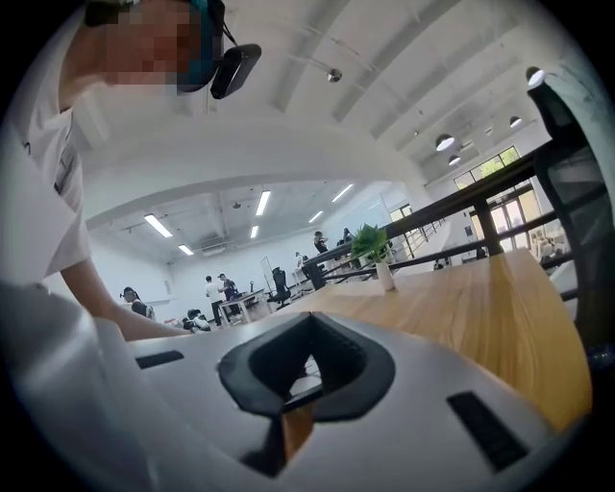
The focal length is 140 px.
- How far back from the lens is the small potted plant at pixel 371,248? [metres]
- Looks like 0.53m.
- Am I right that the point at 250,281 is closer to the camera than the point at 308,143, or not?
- no
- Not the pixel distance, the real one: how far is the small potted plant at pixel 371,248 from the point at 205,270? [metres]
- I'd say 6.29m.
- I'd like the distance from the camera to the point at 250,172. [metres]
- 1.58m from the camera.
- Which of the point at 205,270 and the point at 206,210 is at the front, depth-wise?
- Pretty sure it's the point at 206,210.
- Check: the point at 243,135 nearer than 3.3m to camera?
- yes
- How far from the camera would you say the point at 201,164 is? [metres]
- 1.31m or so.
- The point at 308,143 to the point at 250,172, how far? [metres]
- About 1.29m, straight-line.
